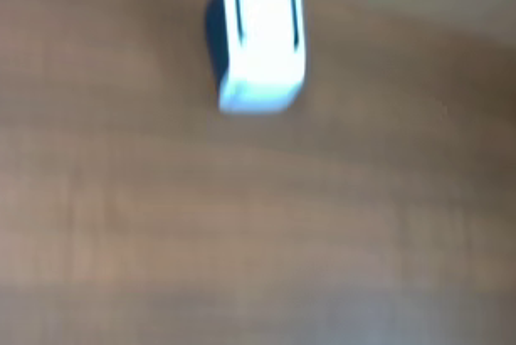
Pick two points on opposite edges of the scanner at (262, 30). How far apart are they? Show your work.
True size ≈ 9.7 cm
Endpoints: (207, 30), (303, 30)
Apparent size = 303 - 207 = 96 px
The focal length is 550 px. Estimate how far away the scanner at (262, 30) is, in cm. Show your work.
Distance from the camera = focal length · true size / apparent size = 550 · 9.7 / 96 = 55.6 cm
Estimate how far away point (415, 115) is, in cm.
70.2
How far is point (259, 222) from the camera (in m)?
0.55
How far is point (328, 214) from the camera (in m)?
0.59
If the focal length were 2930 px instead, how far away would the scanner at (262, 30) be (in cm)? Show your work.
Distance from the camera = focal length · true size / apparent size = 2930 · 9.7 / 96 = 296.1 cm
